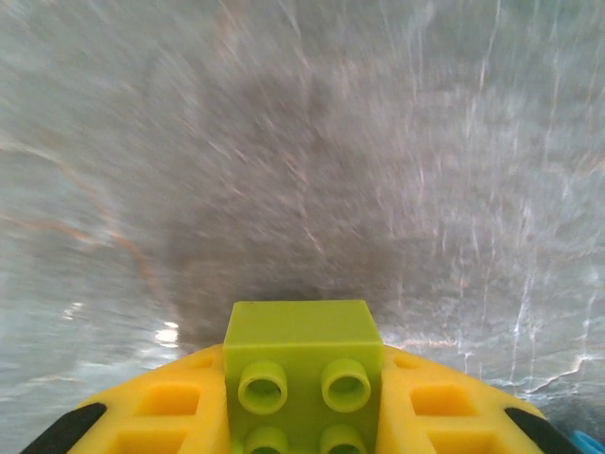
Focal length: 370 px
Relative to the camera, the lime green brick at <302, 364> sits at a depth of eight centimetres.
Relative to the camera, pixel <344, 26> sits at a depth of eight centimetres.
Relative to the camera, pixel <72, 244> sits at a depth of nine centimetres.
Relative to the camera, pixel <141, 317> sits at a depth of ten centimetres.
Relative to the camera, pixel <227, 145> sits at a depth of nine centimetres.
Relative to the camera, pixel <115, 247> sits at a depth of nine centimetres.
